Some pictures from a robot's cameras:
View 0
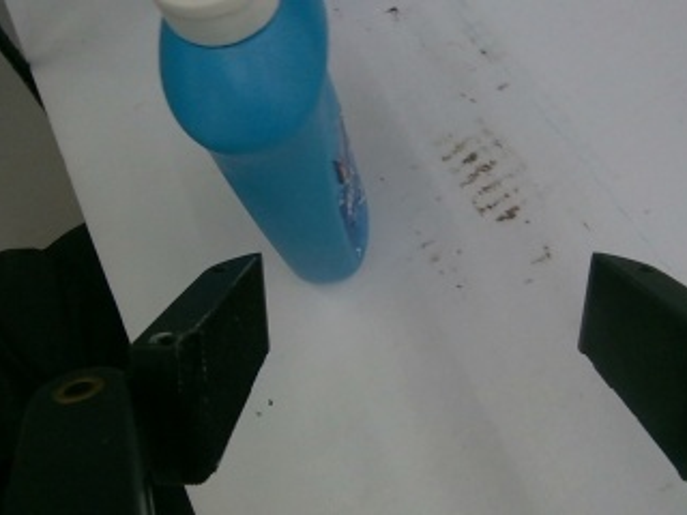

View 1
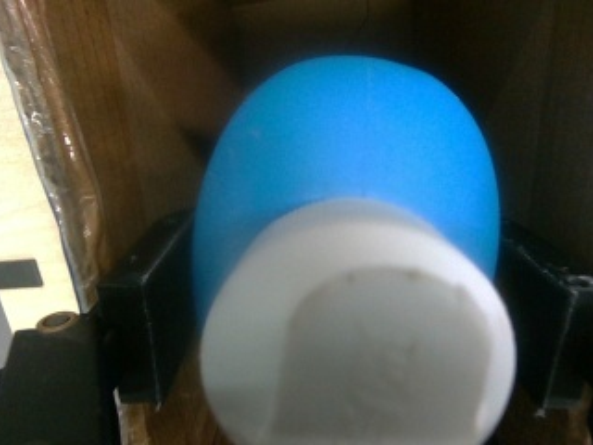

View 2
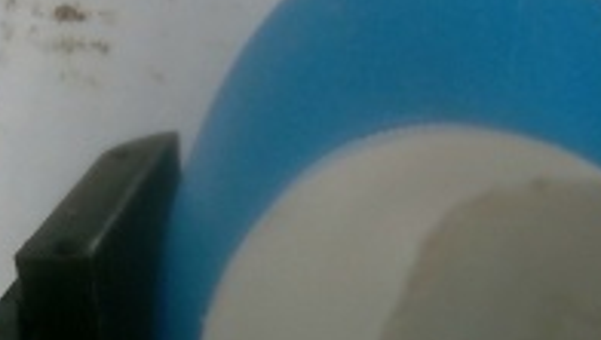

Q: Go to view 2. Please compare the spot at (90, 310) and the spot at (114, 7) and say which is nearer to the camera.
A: The spot at (90, 310), by the look of it.
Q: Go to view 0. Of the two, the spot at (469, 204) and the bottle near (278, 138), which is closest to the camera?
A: The bottle near (278, 138).
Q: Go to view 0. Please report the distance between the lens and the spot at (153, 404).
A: I'd estimate 70 millimetres.
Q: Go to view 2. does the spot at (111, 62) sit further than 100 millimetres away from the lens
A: yes
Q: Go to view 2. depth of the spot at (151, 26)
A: It's about 226 millimetres away.
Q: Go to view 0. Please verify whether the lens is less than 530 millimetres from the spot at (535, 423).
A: yes
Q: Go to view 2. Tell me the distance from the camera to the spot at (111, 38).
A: Its depth is about 228 millimetres.
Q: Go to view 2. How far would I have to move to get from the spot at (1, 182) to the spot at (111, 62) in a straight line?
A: Approximately 59 millimetres.
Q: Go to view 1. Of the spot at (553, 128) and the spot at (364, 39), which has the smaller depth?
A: the spot at (553, 128)
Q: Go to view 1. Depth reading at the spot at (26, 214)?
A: Its depth is about 272 millimetres.
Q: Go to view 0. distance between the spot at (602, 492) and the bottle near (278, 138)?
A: They're about 235 millimetres apart.
